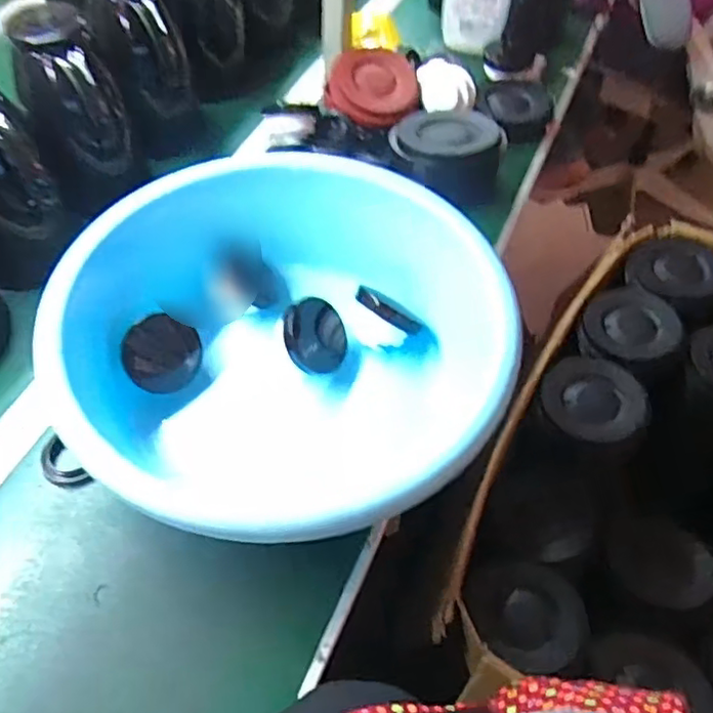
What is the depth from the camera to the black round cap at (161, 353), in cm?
62.4
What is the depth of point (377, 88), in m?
0.842
